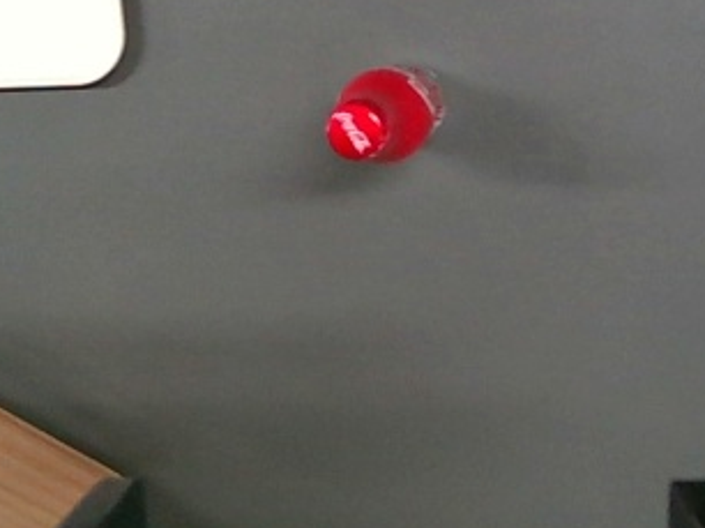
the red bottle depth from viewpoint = 17 in
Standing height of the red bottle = 7 in
